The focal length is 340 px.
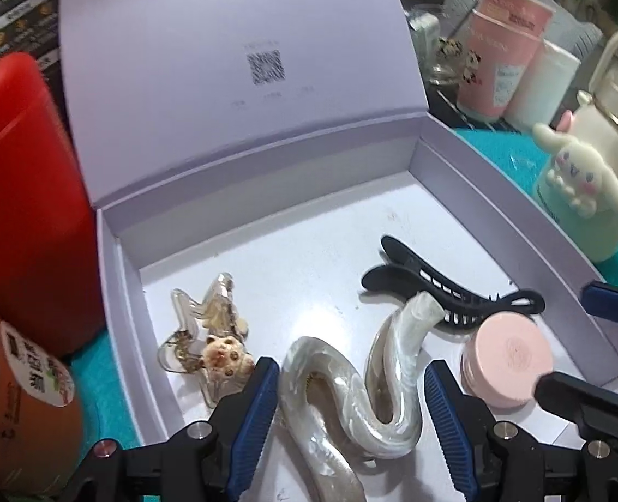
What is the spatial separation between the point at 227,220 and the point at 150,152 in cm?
6.6

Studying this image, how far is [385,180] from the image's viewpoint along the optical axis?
0.803ft

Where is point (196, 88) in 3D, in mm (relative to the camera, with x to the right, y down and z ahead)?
(-61, -86, 155)

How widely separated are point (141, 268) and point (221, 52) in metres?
0.135

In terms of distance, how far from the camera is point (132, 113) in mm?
146

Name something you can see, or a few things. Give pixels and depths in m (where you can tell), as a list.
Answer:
- black clip [453,296]: 0.164 m
- pearly wavy hair clip [350,400]: 0.114 m
- pink compact [508,367]: 0.133 m
- open box [459,171]: 0.206 m
- clear bear clip [208,345]

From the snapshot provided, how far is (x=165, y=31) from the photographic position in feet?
0.462

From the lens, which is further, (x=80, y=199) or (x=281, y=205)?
(x=281, y=205)

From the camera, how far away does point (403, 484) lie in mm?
121

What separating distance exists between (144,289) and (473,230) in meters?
0.217

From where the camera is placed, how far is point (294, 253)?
0.201 meters

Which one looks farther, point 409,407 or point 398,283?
point 398,283

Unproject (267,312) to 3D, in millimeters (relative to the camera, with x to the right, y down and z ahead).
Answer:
(-23, 33, 177)

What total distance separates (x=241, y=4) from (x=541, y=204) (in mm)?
251

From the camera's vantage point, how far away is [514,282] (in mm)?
189

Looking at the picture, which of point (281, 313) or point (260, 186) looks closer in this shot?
point (281, 313)

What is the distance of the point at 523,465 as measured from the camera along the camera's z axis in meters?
0.052

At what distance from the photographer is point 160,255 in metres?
0.192
